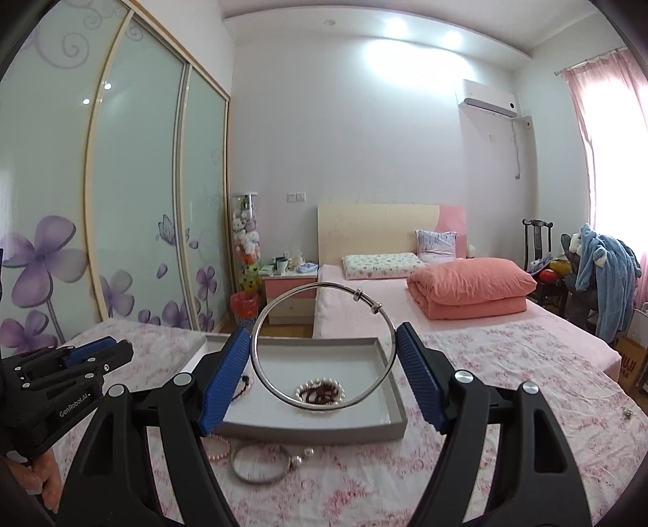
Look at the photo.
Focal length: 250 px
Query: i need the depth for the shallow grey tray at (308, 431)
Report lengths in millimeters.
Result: It's about 222 mm away.
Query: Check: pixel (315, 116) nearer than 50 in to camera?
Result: No
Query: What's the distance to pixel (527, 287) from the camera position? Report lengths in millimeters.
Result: That's 1046 mm.
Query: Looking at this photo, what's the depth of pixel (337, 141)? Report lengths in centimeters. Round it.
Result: 220 cm, roughly.
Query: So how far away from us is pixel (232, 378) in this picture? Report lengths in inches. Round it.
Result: Around 3 in.
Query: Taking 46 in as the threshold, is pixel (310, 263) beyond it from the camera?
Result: Yes
